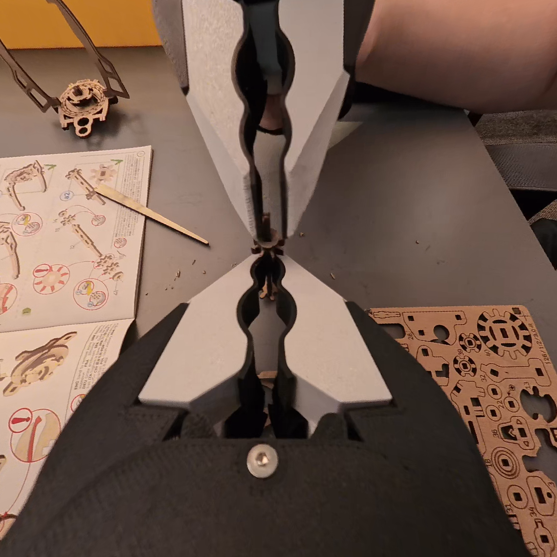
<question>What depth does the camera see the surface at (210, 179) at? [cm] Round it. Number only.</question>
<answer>21</answer>
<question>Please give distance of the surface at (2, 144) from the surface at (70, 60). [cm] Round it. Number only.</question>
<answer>13</answer>
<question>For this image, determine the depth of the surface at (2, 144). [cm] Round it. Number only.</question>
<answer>22</answer>
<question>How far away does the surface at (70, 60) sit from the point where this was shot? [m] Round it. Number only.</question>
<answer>0.28</answer>
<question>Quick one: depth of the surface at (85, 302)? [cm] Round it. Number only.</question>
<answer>16</answer>
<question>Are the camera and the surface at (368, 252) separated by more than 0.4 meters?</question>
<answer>No</answer>
